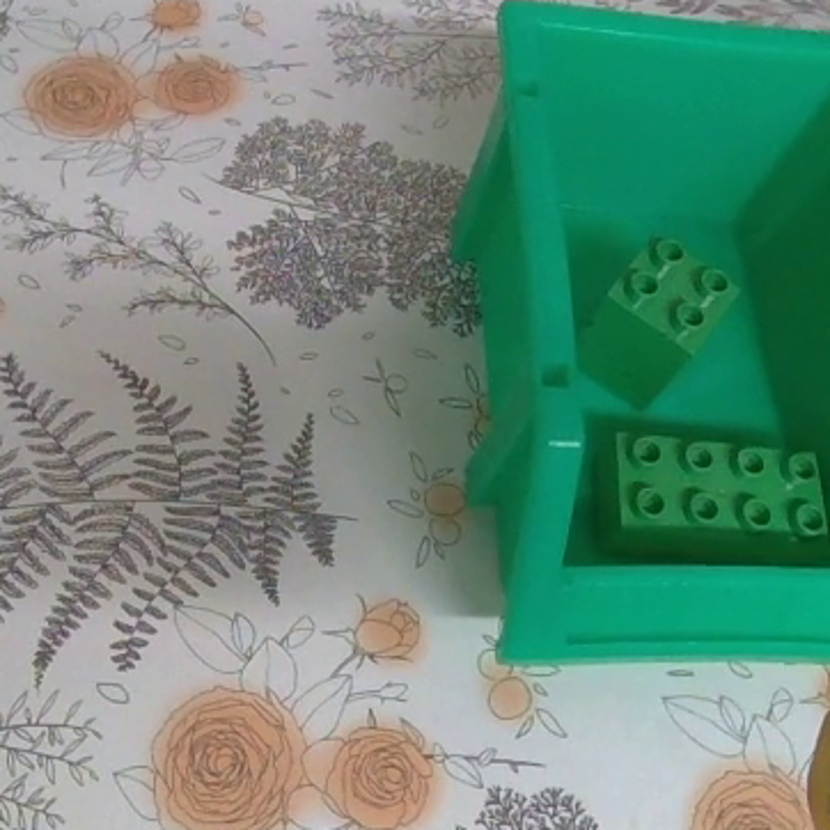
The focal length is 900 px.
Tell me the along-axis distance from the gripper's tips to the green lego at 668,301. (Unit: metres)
0.187 m
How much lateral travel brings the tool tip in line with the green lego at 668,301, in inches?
3.7 in to the right
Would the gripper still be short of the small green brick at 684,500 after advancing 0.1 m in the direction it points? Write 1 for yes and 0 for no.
1
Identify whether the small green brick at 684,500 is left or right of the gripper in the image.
right
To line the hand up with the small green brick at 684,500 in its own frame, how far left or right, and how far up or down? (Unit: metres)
0.096 m to the right, 0.059 m down
